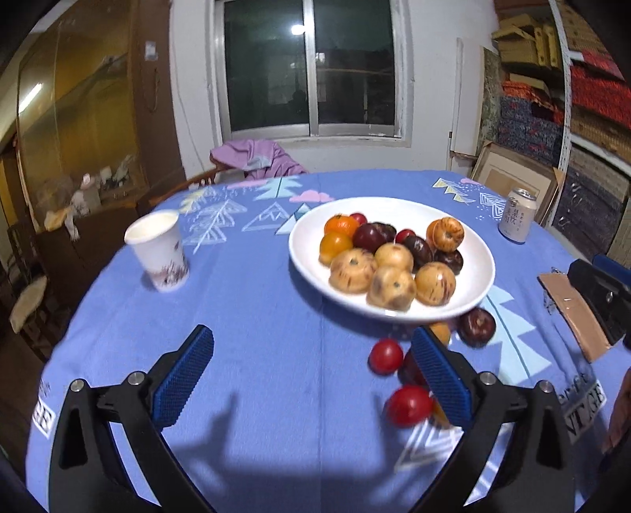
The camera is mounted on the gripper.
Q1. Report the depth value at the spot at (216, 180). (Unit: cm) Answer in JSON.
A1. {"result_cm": 131.9}

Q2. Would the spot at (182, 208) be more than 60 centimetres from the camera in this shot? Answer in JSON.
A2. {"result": false}

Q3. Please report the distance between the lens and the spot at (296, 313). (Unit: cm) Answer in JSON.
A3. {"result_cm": 23.9}

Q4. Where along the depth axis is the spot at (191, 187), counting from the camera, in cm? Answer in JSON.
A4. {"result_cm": 100.0}

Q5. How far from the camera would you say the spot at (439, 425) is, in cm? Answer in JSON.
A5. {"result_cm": 13.3}

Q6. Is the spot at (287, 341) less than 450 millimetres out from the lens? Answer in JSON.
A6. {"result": true}

